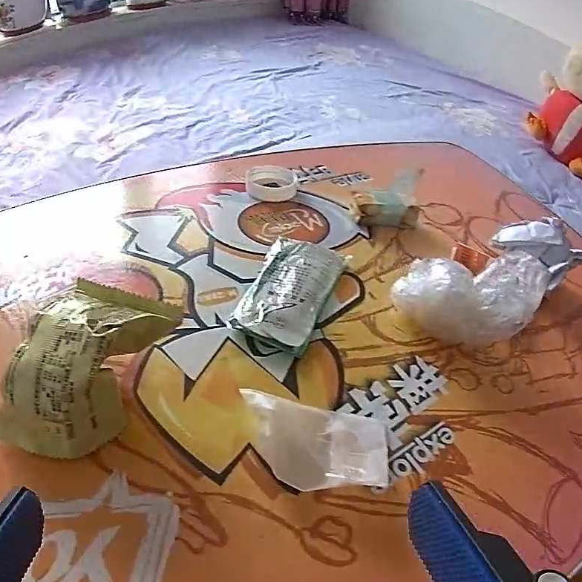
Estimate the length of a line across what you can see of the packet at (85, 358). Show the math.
Physical size ≈ 7.9 cm
Endpoints: (37, 454), (120, 290)
Size in pixels = √((120 − 37)² + (454 − 290)²) = 184 px
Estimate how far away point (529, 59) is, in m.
1.039
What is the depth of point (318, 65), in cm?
128.0
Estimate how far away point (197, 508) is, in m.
0.174
